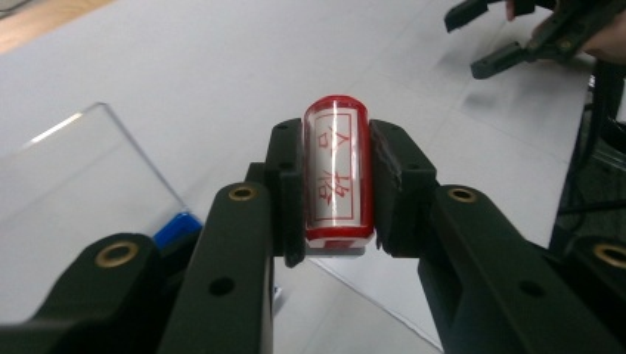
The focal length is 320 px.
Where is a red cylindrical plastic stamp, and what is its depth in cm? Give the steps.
Location: (337, 168)
Edges: (335, 96), (340, 248)
Size in the image = √((340 - 335)² + (248 - 96)²) = 152 px
True size ≈ 5.0 cm
Depth = focal length × true size / size in the image = 320 × 5.0 / 152 = 10.5 cm
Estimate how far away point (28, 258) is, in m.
0.207
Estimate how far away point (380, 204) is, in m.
0.097
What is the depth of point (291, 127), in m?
0.108
